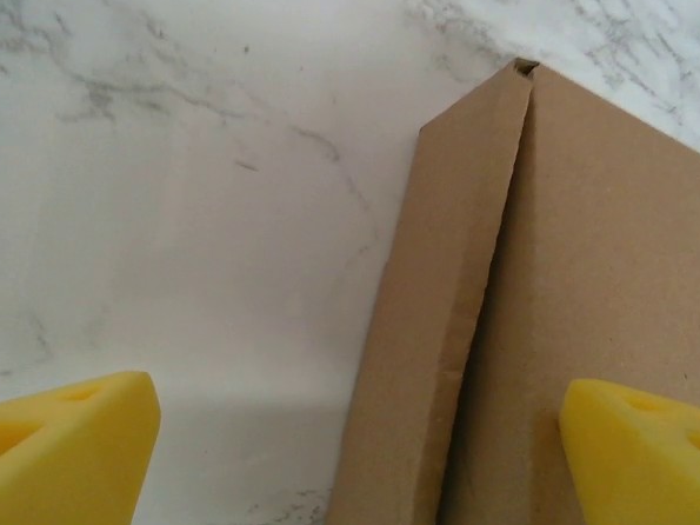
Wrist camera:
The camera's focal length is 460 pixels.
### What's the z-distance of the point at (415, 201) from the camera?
14.8 cm

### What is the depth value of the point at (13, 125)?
12.0 cm

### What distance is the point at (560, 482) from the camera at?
9.2 cm

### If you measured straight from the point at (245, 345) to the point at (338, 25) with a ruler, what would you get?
11.0 cm

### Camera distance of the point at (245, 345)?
13.9 cm

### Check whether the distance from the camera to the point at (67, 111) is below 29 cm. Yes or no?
yes

